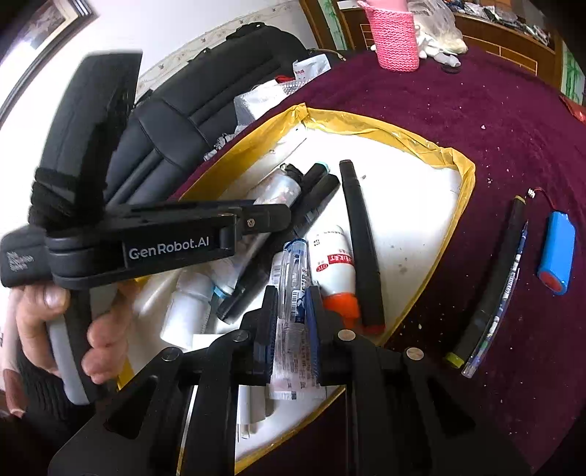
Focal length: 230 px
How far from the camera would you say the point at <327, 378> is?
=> 6.6 centimeters from the camera.
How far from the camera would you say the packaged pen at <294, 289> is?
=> 12.9 centimeters from the camera.
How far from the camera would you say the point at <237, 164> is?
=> 20.2 centimeters from the camera.
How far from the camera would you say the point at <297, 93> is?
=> 31.6 centimeters from the camera.
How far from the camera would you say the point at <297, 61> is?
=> 81.8 centimeters from the camera.
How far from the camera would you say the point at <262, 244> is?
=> 16.0 centimeters from the camera.
